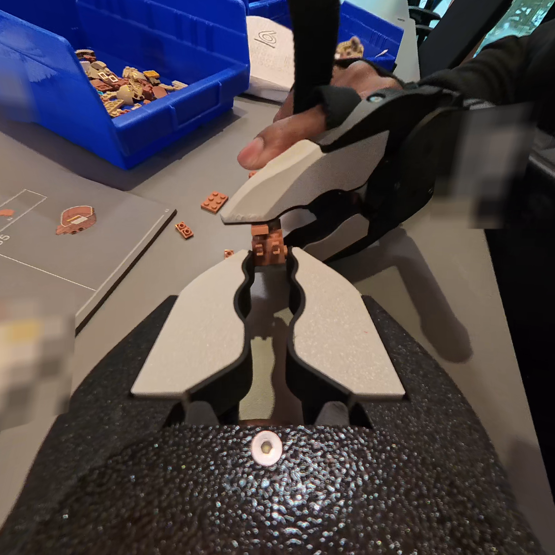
How long would a straight line from pixel (77, 267) to pixel (408, 363) be, in inches? 8.4
Could you work out the distance between pixel (239, 61) and pixel (540, 449), in inches? 17.4
distance camera pixel (85, 382)
Measure in inches. 2.5
What's the as-the-crow-flies distance from pixel (170, 220) to pixel (85, 382), in inches? 7.1
How far is pixel (239, 61) from me, looking through this camera, in inches? 11.9
Is the gap between the camera and pixel (77, 267) smaller than 10 in? True or false? true
